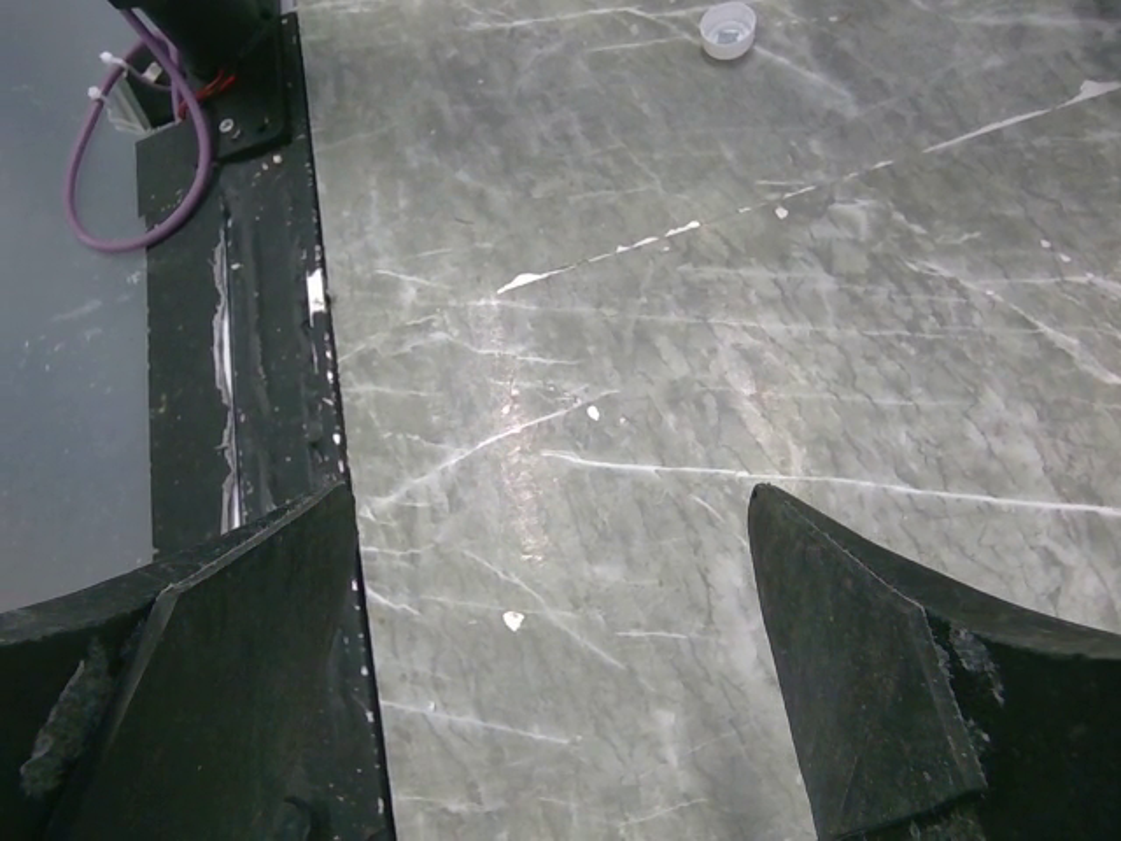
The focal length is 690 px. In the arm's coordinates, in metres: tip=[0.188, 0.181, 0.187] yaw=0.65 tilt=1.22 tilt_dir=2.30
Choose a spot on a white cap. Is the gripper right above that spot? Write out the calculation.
White cap: pixel (726, 48)
Spot straight below the gripper: (648, 584)
Error right in the image ≈ 0.055 m
Error up in the image ≈ 0.297 m
Image right, in the arm's axes = (cos(yaw), sin(yaw)) = (cos(0.65), sin(0.65)) = (0.796, 0.605)
Image up, in the arm's axes = (-sin(yaw), cos(yaw)) = (-0.605, 0.796)
Move = error right * image right + error up * image up = 0.055 * (0.796, 0.605) + 0.297 * (-0.605, 0.796) = (-0.136, 0.270) m
Target = tip + move = (0.188, 0.181) + (-0.136, 0.270) = (0.052, 0.451) m
Distance to move = sqrt((-0.136)^2 + 0.270^2) = 0.302 m
Lined up (within 0.02 m)? 0.302 >= 0.02, so no
